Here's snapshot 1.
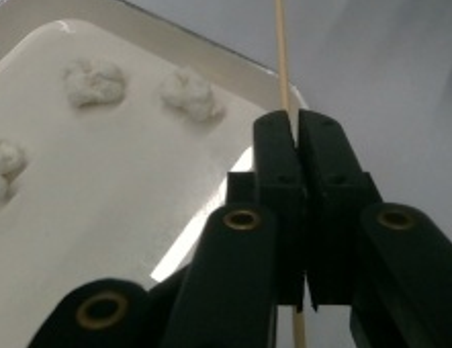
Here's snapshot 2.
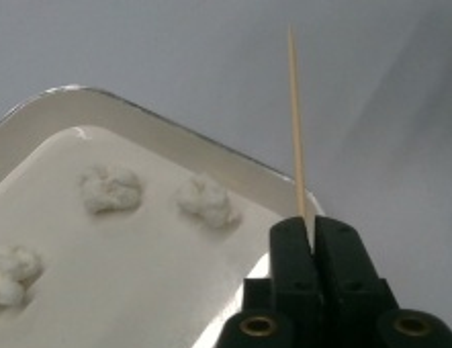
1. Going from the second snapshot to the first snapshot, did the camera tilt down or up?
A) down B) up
A) down
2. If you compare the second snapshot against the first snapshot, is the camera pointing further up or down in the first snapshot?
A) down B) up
A) down
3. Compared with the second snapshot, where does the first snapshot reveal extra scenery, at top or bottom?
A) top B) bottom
B) bottom
